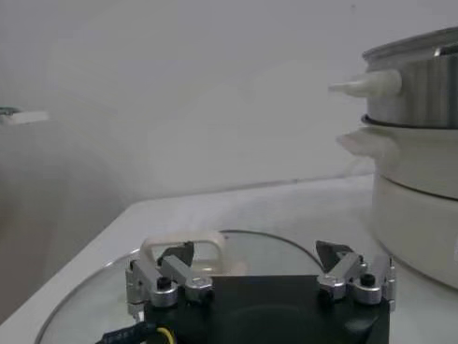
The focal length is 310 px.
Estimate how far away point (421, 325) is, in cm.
24.2
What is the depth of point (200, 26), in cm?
57.9
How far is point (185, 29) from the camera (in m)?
0.581
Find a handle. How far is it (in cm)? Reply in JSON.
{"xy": [375, 84], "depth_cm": 27.7}
